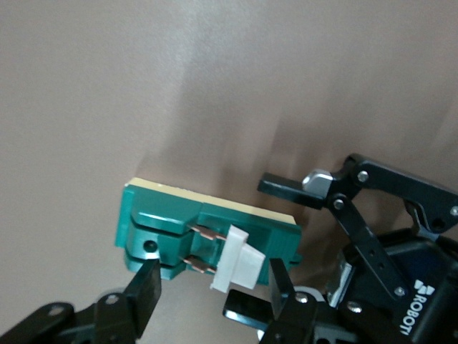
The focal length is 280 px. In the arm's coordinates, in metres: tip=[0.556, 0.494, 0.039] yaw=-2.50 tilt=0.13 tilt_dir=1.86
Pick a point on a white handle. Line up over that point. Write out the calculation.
White handle: pixel (239, 266)
Spot straight below the gripper: (212, 274)
Gap right in the picture: about 0.016 m
Gap up in the picture: about 0.006 m
Picture right, in the arm's axes = (cos(yaw), sin(yaw)) = (cos(-2.50), sin(-2.50)) = (-0.801, -0.598)
Picture up, in the arm's axes = (-sin(yaw), cos(yaw)) = (0.598, -0.801)
Move = gap right * picture right + gap up * picture up = 0.016 * (-0.801, -0.598) + 0.006 * (0.598, -0.801) = (-0.009, -0.014) m
New position = tip + move = (0.556, 0.494) + (-0.009, -0.014) = (0.547, 0.480) m
Distance to move = sqrt((-0.009)^2 + (-0.014)^2) = 0.017 m
Lined up already (within 0.02 m)? 0.017 < 0.02, so yes
